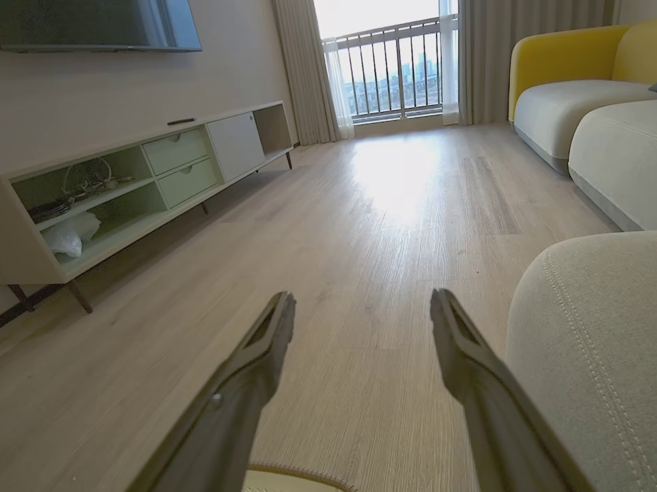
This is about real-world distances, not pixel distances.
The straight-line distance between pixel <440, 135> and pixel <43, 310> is 2.86 m.
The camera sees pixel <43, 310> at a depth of 1.35 m.
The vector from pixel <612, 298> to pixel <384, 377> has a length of 0.50 m.
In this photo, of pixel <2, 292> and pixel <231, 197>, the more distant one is pixel <231, 197>.
